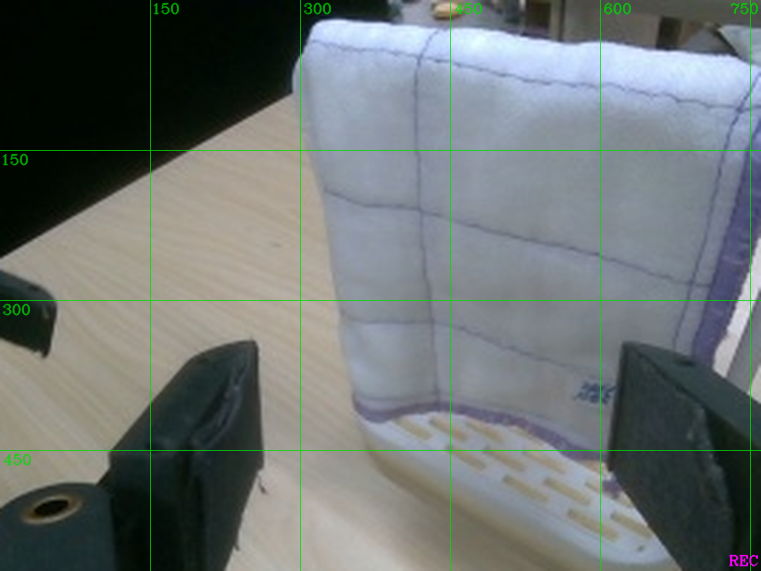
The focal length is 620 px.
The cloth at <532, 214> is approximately 12.5cm in width.
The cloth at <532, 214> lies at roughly 17.2cm from the camera.
